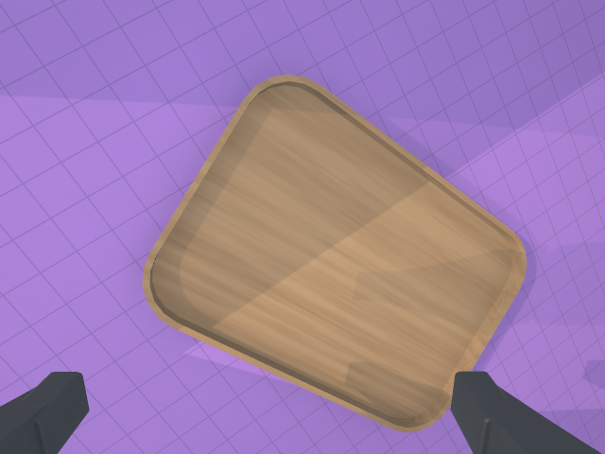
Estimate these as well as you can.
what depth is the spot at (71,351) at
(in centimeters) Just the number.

17.2

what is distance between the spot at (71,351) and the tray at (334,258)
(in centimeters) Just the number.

13.4

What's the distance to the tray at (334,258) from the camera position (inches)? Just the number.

7.7

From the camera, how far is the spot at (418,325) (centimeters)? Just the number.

21.3

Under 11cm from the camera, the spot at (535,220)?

no

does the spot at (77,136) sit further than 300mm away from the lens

no

